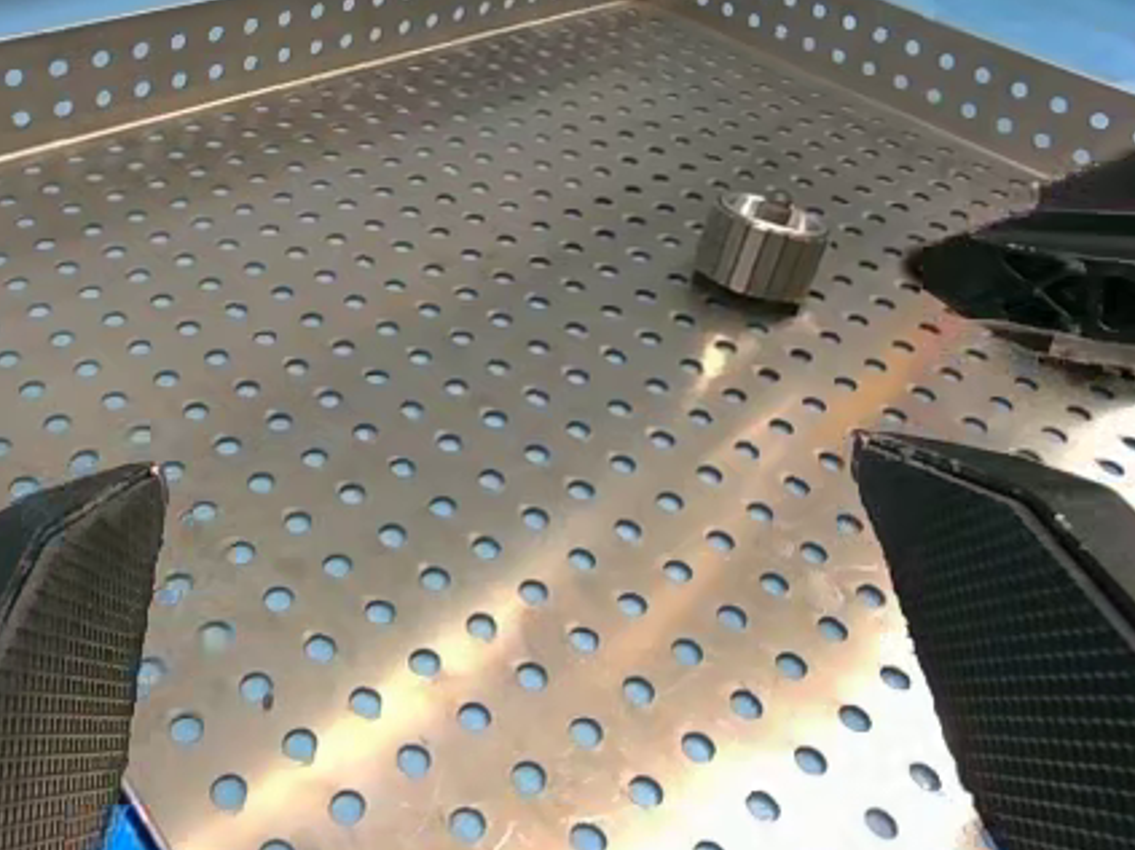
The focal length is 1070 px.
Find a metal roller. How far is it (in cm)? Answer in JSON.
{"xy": [763, 245], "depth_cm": 30.4}
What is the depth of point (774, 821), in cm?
19.0
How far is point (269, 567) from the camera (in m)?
0.225
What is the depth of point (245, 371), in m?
0.275
